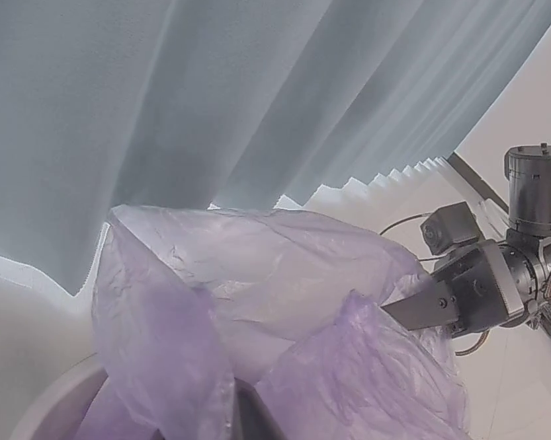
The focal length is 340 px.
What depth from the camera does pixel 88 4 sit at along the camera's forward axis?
183 mm

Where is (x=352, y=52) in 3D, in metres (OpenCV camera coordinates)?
(0.115, -0.234, 0.456)

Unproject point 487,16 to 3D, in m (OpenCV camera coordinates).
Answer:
(0.571, -0.513, 0.750)

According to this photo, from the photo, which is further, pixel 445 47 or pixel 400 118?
pixel 400 118

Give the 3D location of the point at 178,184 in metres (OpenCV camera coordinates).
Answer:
(-0.125, -0.046, 0.433)

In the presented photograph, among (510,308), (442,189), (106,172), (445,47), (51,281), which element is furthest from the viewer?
(442,189)

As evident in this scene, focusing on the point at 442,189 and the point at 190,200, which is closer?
the point at 190,200

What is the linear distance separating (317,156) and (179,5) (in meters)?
0.49

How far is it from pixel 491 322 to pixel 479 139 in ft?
6.82

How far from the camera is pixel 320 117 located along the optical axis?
522 mm

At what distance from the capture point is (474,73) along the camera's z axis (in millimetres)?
1066

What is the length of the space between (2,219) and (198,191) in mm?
250

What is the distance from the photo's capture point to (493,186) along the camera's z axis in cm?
194.1

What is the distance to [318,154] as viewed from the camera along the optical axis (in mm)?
736

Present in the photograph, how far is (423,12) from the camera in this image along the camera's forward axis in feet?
1.73

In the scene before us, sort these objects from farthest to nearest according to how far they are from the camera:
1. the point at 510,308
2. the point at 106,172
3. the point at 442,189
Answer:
the point at 442,189 → the point at 106,172 → the point at 510,308

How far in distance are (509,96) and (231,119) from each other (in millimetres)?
1999

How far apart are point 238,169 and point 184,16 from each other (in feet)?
1.06

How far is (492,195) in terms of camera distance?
6.459 feet

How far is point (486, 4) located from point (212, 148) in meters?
0.80

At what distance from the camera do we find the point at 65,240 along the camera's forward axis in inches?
13.33

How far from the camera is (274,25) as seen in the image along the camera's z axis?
1.013 ft

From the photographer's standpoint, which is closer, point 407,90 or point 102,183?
point 102,183
